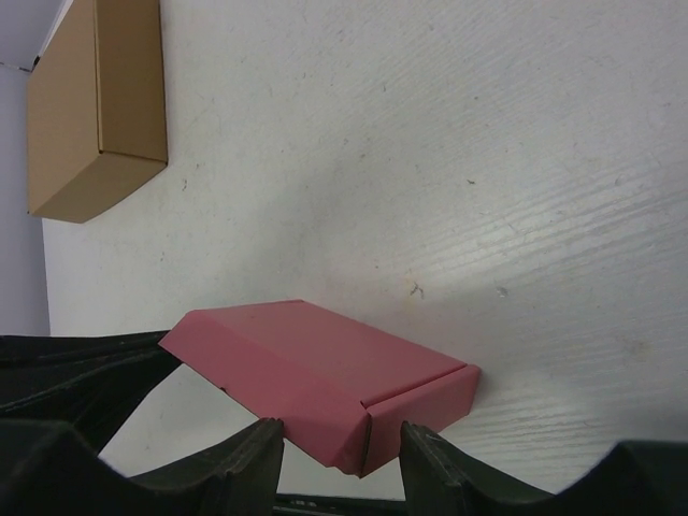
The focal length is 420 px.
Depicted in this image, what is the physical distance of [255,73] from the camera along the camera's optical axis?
314mm

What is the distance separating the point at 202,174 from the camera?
36.3 cm

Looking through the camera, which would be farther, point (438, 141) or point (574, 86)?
point (438, 141)

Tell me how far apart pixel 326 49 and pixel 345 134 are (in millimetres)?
59

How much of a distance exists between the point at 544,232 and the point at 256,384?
0.134m

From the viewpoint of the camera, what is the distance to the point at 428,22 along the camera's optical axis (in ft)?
0.706

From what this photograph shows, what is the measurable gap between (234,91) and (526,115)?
232 millimetres

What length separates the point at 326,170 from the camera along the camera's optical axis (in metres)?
0.264

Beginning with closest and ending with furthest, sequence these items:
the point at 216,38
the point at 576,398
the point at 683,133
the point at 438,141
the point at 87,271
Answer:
1. the point at 683,133
2. the point at 576,398
3. the point at 438,141
4. the point at 216,38
5. the point at 87,271

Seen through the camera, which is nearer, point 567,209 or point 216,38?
point 567,209

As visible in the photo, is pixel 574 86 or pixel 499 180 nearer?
pixel 574 86

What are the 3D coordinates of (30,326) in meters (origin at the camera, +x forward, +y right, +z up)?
(0.695, -0.517, -0.116)

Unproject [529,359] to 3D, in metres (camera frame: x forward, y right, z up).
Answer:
(0.180, 0.080, -0.044)

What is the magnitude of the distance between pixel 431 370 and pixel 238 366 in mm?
82

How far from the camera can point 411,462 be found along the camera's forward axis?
112 mm

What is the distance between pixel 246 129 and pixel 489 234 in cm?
20.8

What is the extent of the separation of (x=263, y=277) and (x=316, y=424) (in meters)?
0.176

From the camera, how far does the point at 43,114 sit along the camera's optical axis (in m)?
0.481

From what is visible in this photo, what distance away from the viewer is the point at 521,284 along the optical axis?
18.3cm

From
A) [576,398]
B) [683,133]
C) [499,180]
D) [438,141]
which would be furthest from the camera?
[438,141]

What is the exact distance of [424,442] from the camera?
0.107 metres

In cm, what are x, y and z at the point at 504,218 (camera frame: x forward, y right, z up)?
(18.8, 7.3, 1.7)

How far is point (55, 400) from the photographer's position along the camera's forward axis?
181mm
